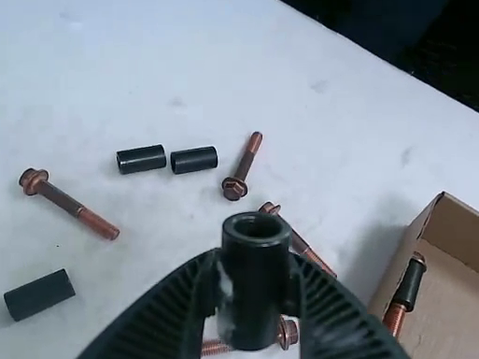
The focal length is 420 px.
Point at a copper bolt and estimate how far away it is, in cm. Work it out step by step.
Position in the image: (33, 180)
Edges: (22, 175), (116, 227)
Size in pixels = sqrt((116 - 22)^2 + (227 - 175)^2) = 107 px
True size ≈ 7.1 cm
Distance from the camera = focal length * true size / size in pixels = 420 * 7.1 / 107 = 27.9 cm
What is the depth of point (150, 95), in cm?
36.7
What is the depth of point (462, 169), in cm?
39.5
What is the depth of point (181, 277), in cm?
11.5
